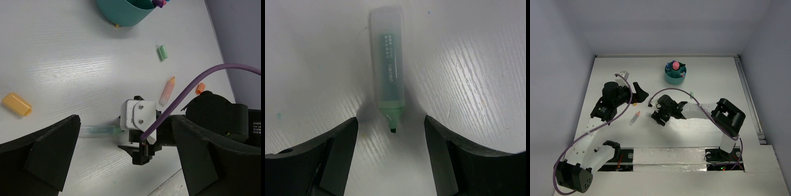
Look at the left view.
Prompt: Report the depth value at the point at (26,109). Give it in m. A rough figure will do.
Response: About 0.27 m.

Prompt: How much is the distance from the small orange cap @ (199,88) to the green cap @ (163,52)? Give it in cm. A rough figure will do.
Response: About 19 cm.

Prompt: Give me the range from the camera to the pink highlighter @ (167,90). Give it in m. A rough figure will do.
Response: About 0.47 m.

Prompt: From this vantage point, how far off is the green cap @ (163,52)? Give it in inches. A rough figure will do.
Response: About 19 in.

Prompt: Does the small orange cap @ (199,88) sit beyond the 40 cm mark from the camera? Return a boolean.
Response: True

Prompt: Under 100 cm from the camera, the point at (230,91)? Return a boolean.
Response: True

